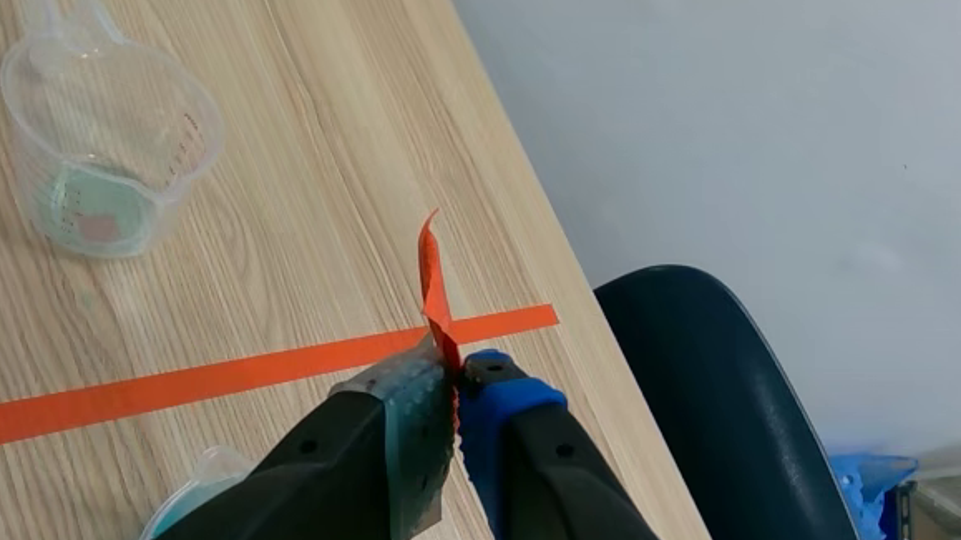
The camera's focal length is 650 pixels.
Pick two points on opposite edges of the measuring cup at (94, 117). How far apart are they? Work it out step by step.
Physical span ≈ 10.5 cm
Opposite edges: (22, 208), (149, 49)
Span in pixels = sqrt((149 - 22)^2 + (208 - 49)^2) = 203 px
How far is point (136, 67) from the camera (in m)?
0.338
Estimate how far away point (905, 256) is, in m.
1.173
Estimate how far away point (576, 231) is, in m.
1.217
